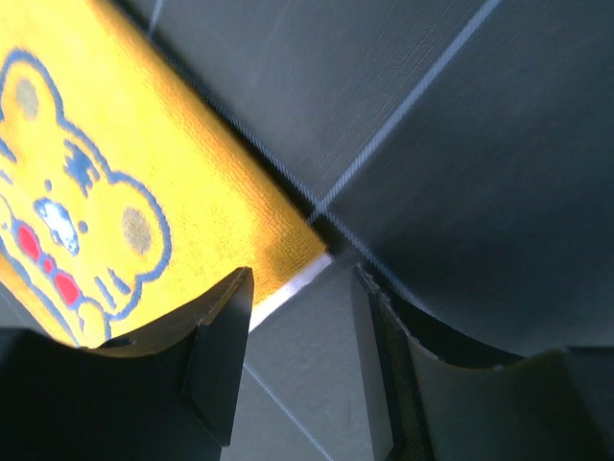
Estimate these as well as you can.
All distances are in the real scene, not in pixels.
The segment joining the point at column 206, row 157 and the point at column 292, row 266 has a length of 6 centimeters.
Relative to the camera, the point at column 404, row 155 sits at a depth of 13 centimeters.
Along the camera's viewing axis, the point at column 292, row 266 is 16 centimeters out.
